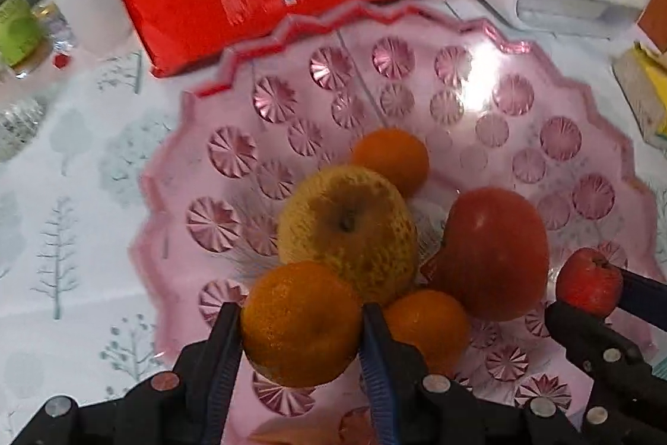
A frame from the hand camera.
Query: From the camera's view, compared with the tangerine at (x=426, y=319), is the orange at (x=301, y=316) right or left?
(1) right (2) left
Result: (2) left
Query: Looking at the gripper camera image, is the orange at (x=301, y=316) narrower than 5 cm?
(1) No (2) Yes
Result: (2) Yes
